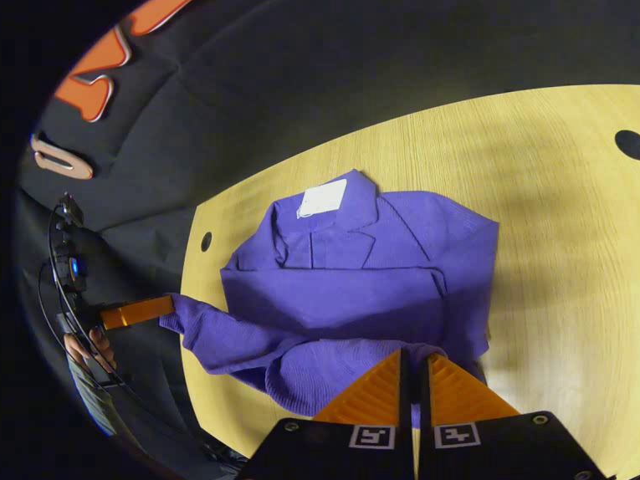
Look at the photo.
Out of the point at column 212, row 289 and the point at column 243, row 114, which one is the farther away?
Answer: The point at column 212, row 289.
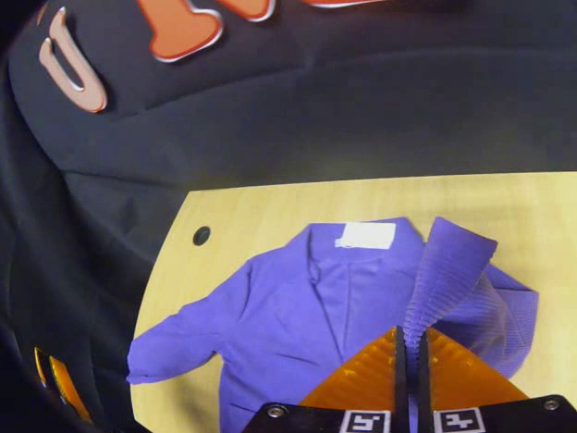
Out of the point at column 275, row 124 and the point at column 207, row 227, which one is the farther away?
Answer: The point at column 207, row 227.
